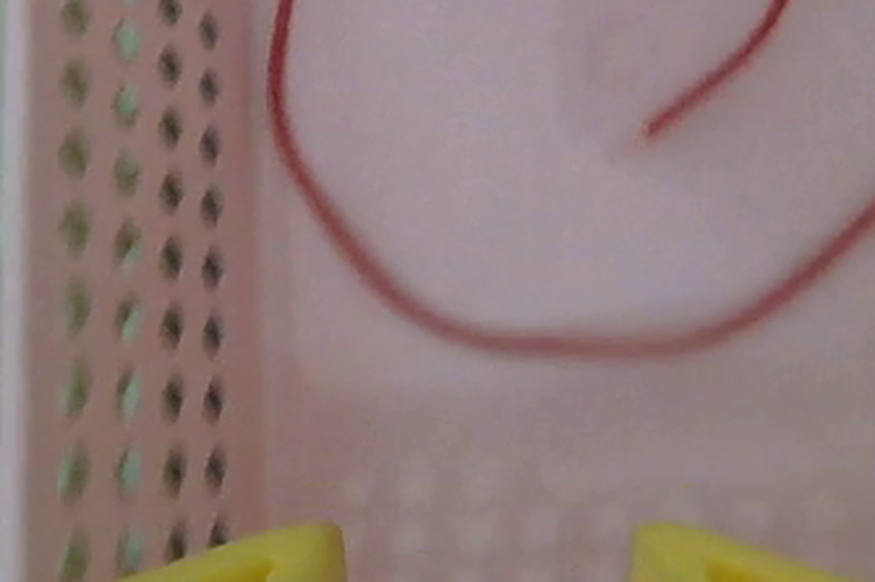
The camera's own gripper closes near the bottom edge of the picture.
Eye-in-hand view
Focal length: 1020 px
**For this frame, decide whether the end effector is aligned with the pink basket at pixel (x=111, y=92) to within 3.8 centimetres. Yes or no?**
no

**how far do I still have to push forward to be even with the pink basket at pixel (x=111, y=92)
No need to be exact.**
5 inches

